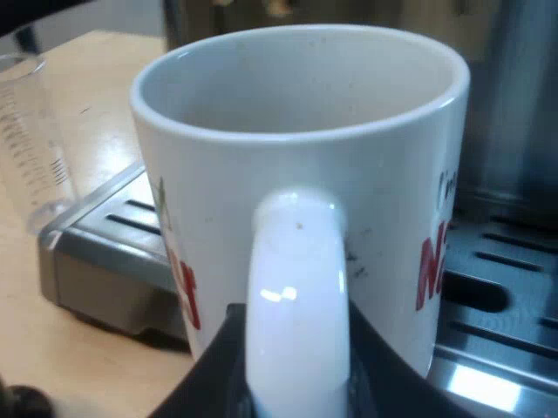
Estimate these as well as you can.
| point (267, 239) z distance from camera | 9.7 centimeters |
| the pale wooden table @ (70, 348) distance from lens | 29.4 centimeters |
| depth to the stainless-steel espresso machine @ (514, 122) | 25.9 centimeters |
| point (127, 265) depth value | 26.9 centimeters |
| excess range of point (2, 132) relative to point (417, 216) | 20.5 centimeters |
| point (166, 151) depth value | 11.6 centimeters |
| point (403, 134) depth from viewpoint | 11.1 centimeters |
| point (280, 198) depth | 10.8 centimeters |
